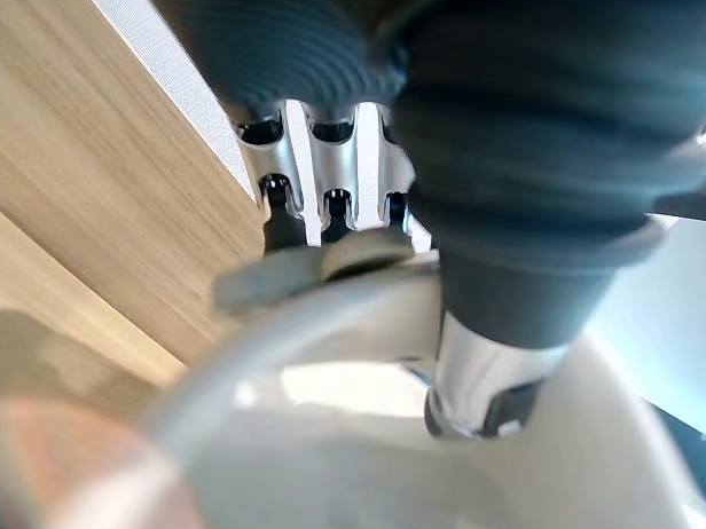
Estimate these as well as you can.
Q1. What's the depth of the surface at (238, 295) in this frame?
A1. About 3.9 inches

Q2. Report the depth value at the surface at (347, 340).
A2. About 2.9 inches

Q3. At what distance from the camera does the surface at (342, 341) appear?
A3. About 2.9 inches

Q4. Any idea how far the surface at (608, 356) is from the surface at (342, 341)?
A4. About 2.4 inches

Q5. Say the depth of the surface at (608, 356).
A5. About 3.0 inches

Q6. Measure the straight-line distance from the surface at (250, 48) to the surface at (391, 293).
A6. About 2.2 inches

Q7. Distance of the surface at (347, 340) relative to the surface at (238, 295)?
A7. About 1.6 inches

